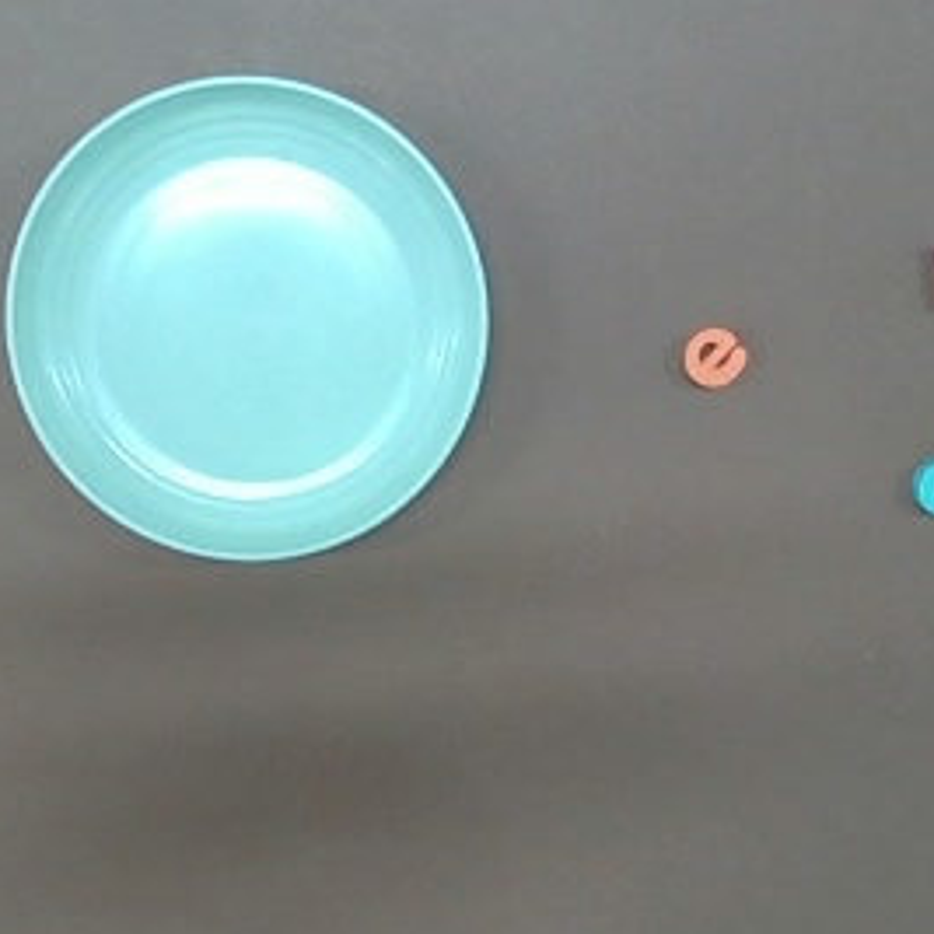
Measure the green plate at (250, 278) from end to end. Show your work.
Physical size ≈ 19.6 cm
Endpoints: (246, 78), (246, 557)
Size in the image = 557 - 78 = 479 px
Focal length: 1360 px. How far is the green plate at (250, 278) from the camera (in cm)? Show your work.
Distance from the camera = focal length · physical size / size in the image = 1360 · 19.6 / 479 = 55.6 cm
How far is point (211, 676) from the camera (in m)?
0.605
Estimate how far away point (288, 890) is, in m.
0.623
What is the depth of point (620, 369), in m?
0.586
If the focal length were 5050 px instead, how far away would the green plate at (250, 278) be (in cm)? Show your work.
Distance from the camera = focal length · physical size / size in the image = 5050 · 19.6 / 479 = 206.6 cm
